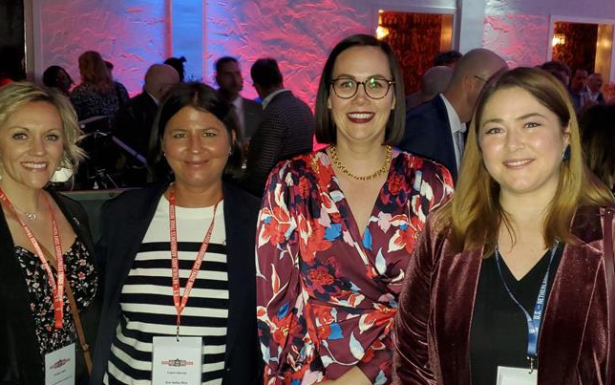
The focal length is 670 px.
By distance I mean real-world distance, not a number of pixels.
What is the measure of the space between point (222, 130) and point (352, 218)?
563 mm

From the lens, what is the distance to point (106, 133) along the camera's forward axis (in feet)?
19.2

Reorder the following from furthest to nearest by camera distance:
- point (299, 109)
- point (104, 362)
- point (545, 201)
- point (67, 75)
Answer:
1. point (67, 75)
2. point (299, 109)
3. point (104, 362)
4. point (545, 201)

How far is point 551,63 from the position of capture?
6.44 meters

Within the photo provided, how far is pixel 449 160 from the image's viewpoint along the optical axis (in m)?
3.58

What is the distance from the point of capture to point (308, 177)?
1.88 meters

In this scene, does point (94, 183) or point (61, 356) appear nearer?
point (61, 356)

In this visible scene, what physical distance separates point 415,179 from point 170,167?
2.80ft

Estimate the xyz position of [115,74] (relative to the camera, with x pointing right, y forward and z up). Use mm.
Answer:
(-2631, 8970, 1606)

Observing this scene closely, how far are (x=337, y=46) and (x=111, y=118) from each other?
501cm

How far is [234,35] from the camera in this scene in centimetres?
932

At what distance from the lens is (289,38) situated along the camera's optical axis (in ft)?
31.4

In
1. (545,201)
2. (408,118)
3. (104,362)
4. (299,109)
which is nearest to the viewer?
(545,201)

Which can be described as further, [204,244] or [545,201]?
[204,244]

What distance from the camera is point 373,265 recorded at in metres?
1.78

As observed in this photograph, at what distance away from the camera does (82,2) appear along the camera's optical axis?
8.74m

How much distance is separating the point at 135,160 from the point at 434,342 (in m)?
4.30

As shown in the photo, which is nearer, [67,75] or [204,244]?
[204,244]

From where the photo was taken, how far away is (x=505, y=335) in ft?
5.14

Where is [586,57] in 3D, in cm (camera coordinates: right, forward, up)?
(477, 1164, 231)

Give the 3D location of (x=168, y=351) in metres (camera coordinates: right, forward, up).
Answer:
(-0.40, 1.91, -0.46)

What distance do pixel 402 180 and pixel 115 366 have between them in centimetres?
102

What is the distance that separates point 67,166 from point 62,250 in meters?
0.29
